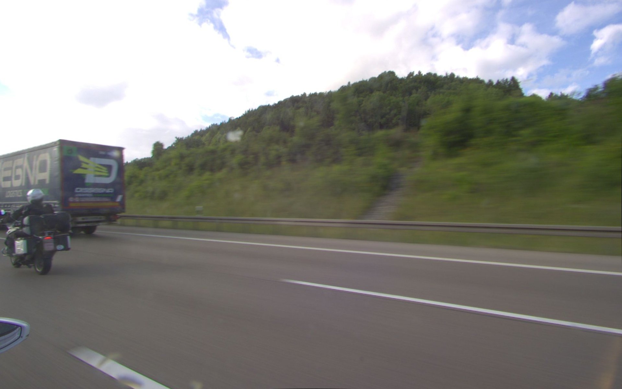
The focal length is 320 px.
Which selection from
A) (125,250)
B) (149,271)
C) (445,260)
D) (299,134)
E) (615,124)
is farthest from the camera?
(299,134)

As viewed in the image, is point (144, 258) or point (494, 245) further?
point (494, 245)

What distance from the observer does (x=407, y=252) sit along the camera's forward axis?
9600mm

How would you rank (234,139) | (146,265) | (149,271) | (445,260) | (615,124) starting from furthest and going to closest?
(234,139) > (615,124) > (445,260) > (146,265) > (149,271)

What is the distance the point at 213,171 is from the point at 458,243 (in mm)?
30167

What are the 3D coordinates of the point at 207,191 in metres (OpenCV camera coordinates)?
(-9.85, -0.83, 30.14)

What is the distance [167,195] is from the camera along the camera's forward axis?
31.6m

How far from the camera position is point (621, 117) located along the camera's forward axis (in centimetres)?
1793

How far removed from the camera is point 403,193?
65.5ft

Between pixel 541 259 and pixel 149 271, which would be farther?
pixel 541 259

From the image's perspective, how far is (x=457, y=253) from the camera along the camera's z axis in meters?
9.29

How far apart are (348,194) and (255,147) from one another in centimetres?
1798

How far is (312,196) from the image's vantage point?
891 inches

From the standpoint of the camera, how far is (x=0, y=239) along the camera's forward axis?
14.0 m

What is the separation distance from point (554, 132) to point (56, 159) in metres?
26.6

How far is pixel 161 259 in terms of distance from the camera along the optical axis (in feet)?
28.1

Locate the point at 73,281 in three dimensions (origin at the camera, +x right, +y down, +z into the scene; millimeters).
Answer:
(-4561, 1487, 6088)

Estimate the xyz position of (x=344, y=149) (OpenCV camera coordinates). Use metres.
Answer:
(2.79, -4.14, 27.19)

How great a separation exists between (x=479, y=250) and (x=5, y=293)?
11296 mm

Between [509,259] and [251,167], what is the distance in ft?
88.3

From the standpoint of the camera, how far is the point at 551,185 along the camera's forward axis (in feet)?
52.8

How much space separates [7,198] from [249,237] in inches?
526

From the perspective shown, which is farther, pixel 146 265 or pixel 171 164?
pixel 171 164
